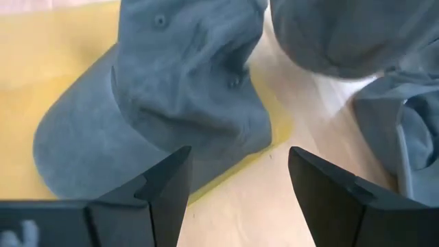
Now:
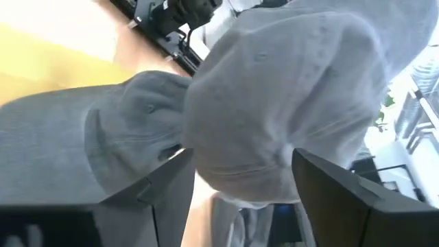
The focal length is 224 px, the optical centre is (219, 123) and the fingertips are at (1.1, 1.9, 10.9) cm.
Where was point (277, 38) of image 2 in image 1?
out of view
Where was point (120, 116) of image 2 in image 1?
[127, 55]
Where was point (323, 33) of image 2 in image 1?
out of view
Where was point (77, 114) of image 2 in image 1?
[101, 83]
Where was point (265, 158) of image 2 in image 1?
out of view
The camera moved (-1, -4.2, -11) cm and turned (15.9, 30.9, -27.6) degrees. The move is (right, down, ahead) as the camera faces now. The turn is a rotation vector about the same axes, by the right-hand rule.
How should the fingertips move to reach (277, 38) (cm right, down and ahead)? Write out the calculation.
In image 1: out of view, so can't triangulate
Depth by eye ~ 13.5 cm
Right of the camera = (x - centre x) * depth / focal length = (277 - 219) * 13.5 / 224 = 3.5 cm
Down from the camera = (y - centre y) * depth / focal length = (38 - 123) * 13.5 / 224 = -5.1 cm
Offset = (right, down, depth) - fingertips = (3.5, -5.1, 13.5) - (1.1, 1.9, 10.9) = (2.4, -7.0, 2.6) cm
Would the fingertips close on that exact spot? no
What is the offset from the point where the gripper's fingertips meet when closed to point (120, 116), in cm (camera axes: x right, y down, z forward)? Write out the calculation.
In image 1: (127, 55)
Lens distortion: small
Without the rotation = (127, 55) rotated by (-15.9, -30.9, 27.6) degrees = (0, 23)
Parallax in x = 0 - 120 = -120 px
Pixels from centre = 0 - 219 = -219 px
Depth = (focal length * move right - pixels from centre * move ahead) / parallax = (224 * (-1) - (-219) * (-11)) / (-120) = (-224 - 2409) / (-120) = -2633 / (-120) = 21.9 cm
Right of the camera = (x - centre x) * depth / focal length = (120 - 219) * 21.9 / 224 = -9.7 cm
Down from the camera = (y - centre y) * depth / focal length = (116 - 123) * 21.9 / 224 = -0.7 cm
Offset = (right, down, depth) - fingertips = (-9.7, -0.7, 21.9) - (1.1, 1.9, 10.9) = (-10.8, -2.6, 11.0) cm
Would the fingertips close on that exact spot? no
